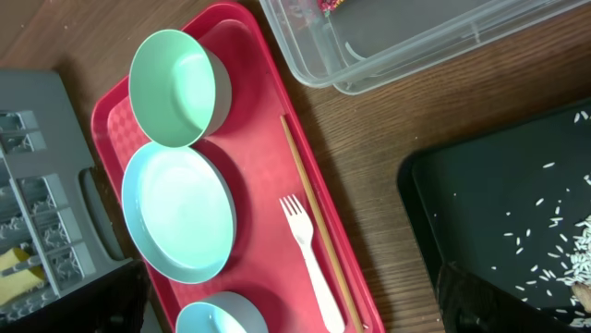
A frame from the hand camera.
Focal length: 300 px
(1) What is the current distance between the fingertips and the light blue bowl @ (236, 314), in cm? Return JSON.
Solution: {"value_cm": 28.2}
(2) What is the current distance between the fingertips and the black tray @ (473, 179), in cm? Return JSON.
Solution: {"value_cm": 21.4}
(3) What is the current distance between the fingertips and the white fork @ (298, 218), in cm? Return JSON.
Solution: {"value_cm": 21.9}
